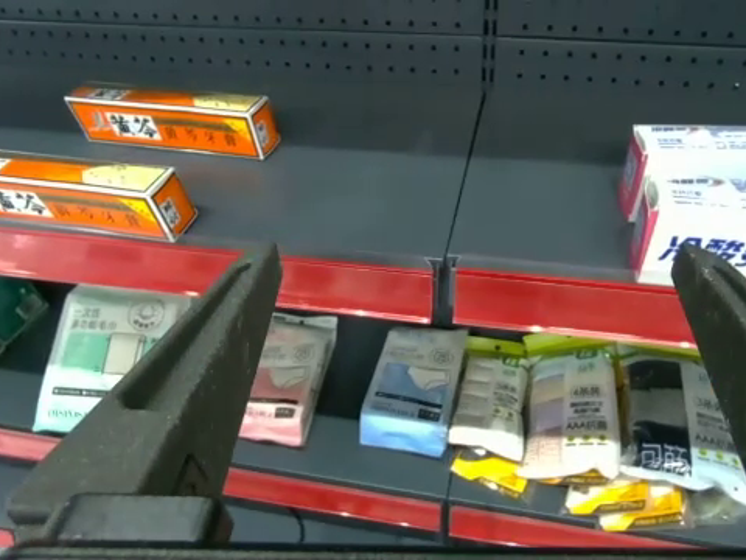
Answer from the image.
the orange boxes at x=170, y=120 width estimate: 2.0 inches
